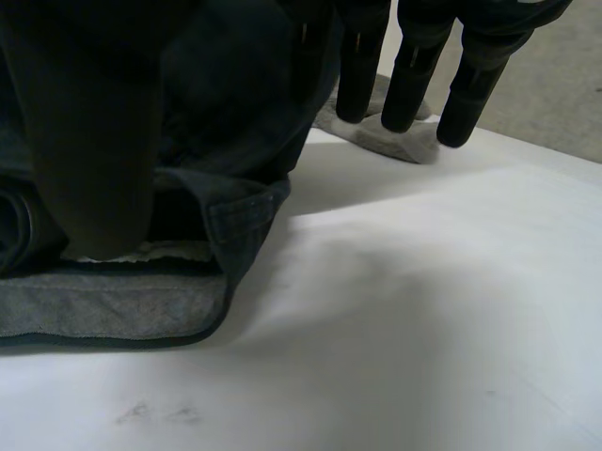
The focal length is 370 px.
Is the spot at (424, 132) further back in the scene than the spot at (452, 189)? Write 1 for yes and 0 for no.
1
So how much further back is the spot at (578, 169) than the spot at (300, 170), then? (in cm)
16.7 cm
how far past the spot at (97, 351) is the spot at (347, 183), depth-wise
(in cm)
18.4 cm
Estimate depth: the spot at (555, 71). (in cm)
58.7 cm
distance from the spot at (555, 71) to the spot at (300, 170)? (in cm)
51.9 cm
